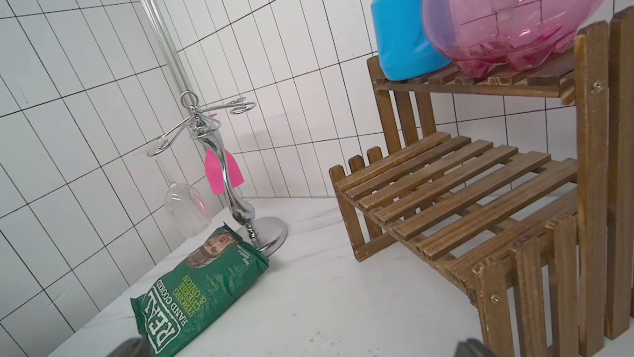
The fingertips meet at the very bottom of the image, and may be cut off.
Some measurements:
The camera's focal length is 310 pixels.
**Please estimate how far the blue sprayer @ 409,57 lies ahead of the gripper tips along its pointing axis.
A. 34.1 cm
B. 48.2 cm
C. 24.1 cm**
A. 34.1 cm

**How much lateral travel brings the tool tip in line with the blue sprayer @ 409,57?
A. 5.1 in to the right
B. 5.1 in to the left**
A. 5.1 in to the right

